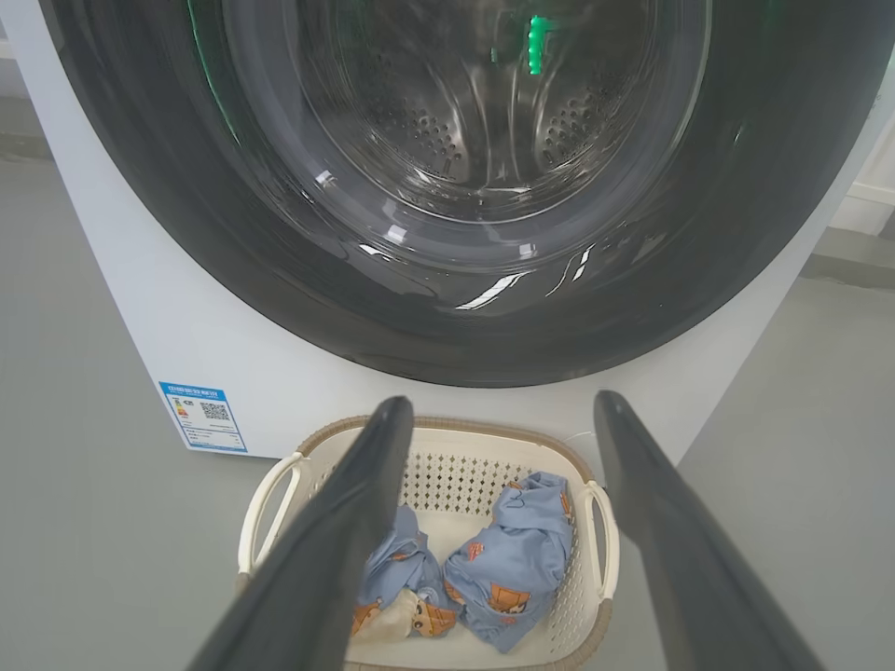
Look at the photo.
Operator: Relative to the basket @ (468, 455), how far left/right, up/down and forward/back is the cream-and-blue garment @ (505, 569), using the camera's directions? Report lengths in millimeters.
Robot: Right: 41 mm, down: 78 mm, back: 84 mm.
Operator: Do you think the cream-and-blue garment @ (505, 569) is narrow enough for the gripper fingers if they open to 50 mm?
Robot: No.
